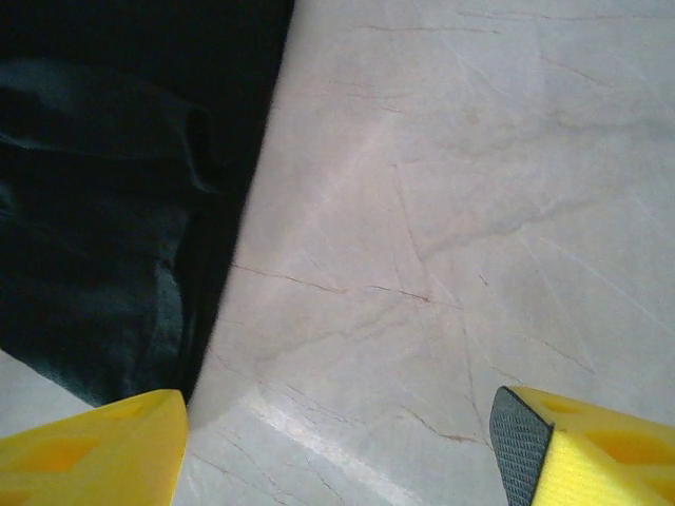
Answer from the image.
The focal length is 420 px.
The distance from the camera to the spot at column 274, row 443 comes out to 19 centimetres.
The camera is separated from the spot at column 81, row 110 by 25 centimetres.
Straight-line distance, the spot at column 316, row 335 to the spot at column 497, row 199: 9 centimetres.
